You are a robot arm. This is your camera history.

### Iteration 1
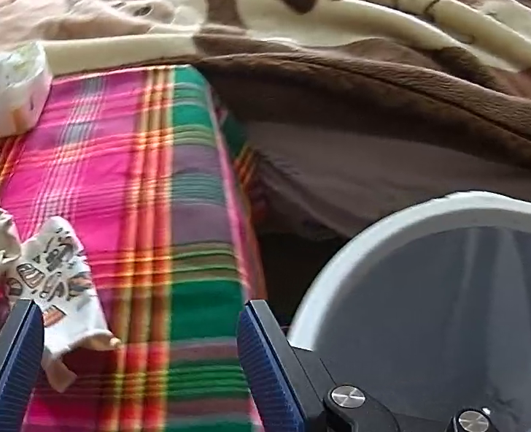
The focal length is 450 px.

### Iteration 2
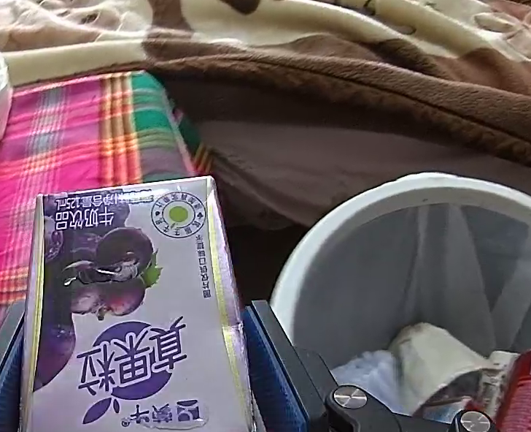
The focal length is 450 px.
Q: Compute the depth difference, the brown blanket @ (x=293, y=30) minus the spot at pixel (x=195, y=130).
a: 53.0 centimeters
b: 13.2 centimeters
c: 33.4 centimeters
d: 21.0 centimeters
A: b: 13.2 centimeters
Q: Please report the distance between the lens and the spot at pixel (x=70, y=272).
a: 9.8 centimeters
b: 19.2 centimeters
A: a: 9.8 centimeters
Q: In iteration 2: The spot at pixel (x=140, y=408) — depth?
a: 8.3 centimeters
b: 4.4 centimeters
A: a: 8.3 centimeters
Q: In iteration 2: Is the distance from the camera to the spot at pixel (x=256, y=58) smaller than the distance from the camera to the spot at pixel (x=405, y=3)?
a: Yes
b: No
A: a: Yes
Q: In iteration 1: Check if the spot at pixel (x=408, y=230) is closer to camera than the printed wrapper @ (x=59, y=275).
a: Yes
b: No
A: b: No
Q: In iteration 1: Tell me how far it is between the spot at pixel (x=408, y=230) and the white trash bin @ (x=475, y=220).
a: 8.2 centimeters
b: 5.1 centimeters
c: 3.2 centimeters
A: b: 5.1 centimeters
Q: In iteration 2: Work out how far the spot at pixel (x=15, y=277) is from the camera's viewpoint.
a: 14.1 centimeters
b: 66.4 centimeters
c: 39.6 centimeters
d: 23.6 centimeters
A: d: 23.6 centimeters
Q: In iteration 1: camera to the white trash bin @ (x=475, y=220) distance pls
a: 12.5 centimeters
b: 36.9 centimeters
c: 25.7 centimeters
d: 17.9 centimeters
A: c: 25.7 centimeters
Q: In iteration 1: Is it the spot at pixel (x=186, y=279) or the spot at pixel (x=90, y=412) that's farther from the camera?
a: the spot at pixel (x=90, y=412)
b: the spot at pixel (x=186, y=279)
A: b: the spot at pixel (x=186, y=279)
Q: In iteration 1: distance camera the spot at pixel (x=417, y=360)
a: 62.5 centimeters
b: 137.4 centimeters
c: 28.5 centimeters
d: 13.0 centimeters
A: c: 28.5 centimeters
